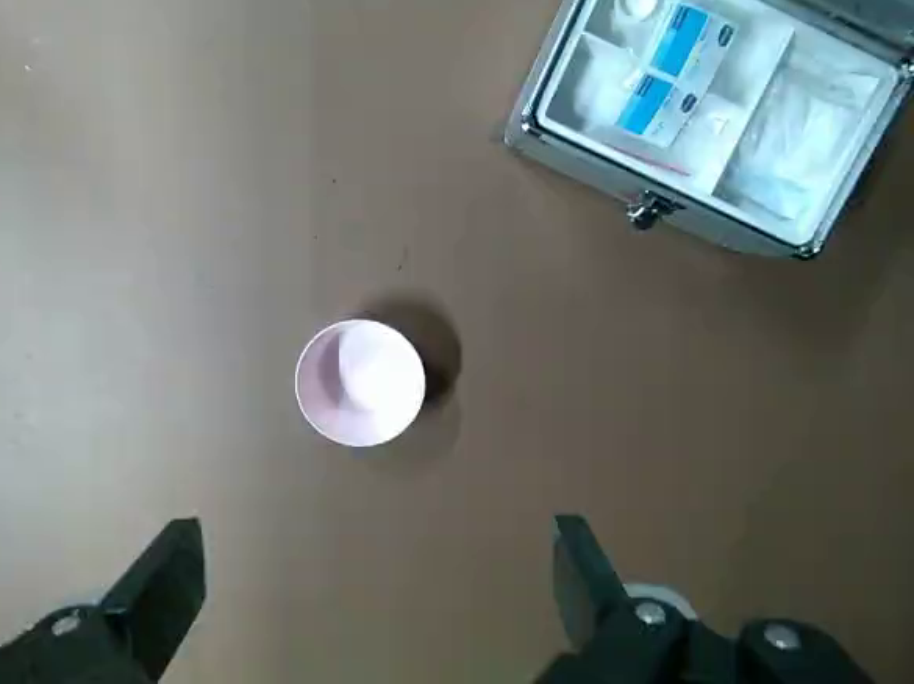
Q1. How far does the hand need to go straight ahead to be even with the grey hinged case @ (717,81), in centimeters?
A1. 31.7

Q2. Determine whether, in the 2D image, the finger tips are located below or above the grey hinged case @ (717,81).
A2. below

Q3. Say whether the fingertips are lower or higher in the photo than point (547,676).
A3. higher

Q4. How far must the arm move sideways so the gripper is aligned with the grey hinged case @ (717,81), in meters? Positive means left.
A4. -0.232

